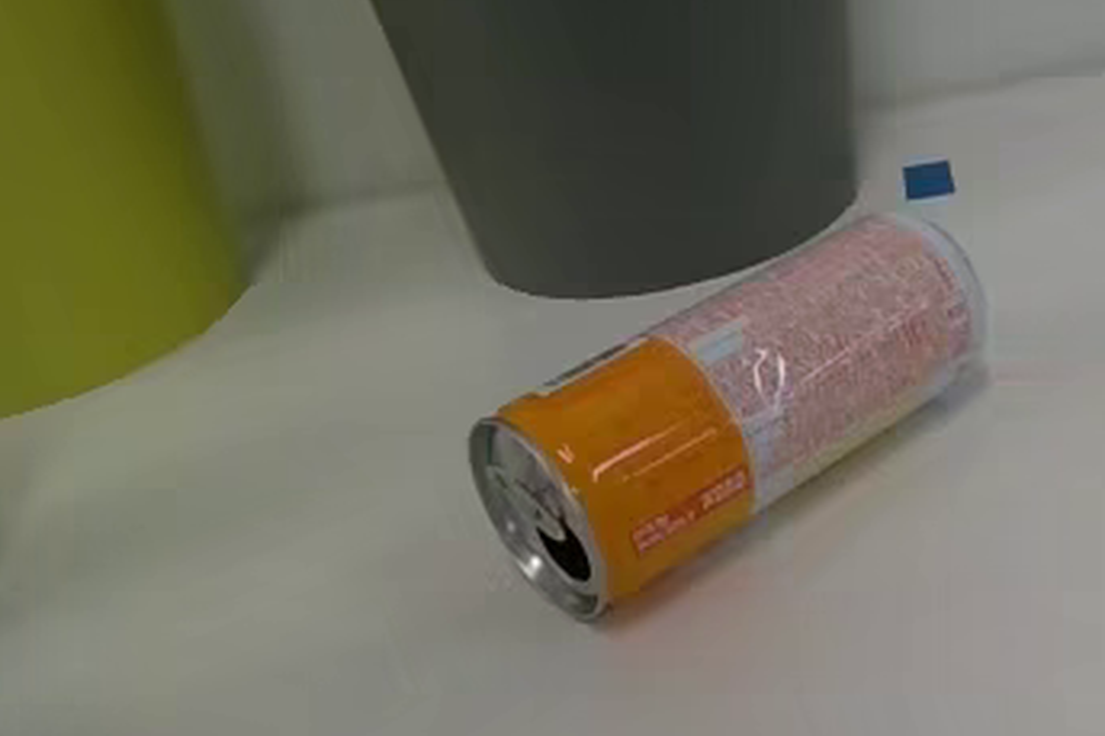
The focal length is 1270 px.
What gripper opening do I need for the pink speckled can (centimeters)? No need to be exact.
5

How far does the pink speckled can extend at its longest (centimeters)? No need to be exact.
14

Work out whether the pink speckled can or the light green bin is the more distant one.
light green bin

